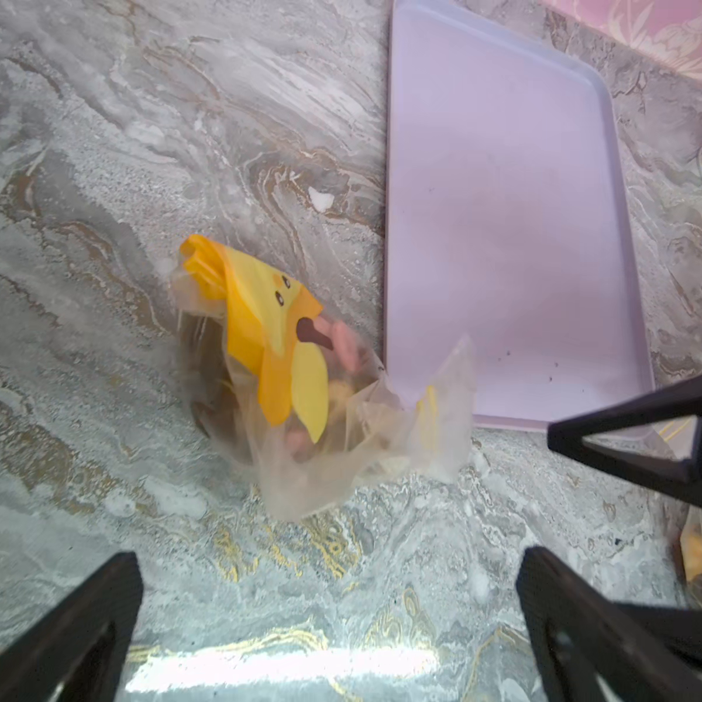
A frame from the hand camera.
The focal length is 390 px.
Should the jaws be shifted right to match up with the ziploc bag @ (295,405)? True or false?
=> False
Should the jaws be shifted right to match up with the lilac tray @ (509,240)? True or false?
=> True
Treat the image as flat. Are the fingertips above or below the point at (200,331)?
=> The fingertips appear below the point at (200,331) in the image.
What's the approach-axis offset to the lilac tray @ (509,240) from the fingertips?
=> I'd say 0.296 m.
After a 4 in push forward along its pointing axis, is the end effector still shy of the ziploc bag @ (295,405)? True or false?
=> False
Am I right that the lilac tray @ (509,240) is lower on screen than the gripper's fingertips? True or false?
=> False.
